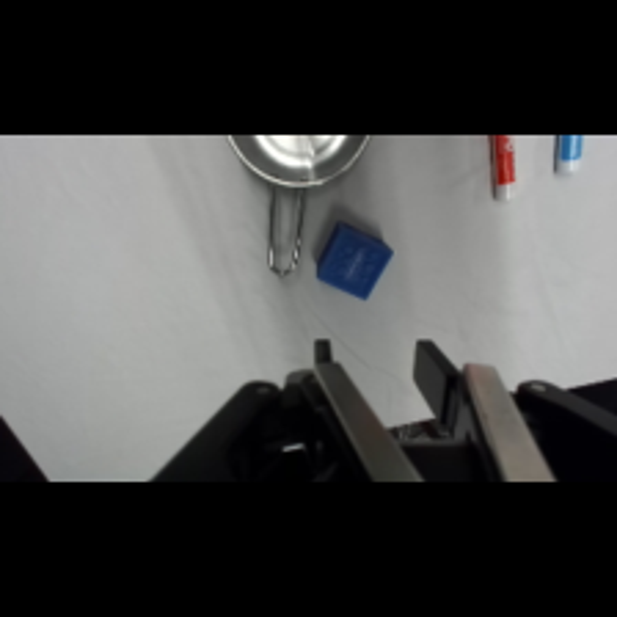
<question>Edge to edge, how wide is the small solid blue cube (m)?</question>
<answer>0.059 m</answer>
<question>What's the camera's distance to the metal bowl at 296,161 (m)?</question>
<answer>0.334 m</answer>
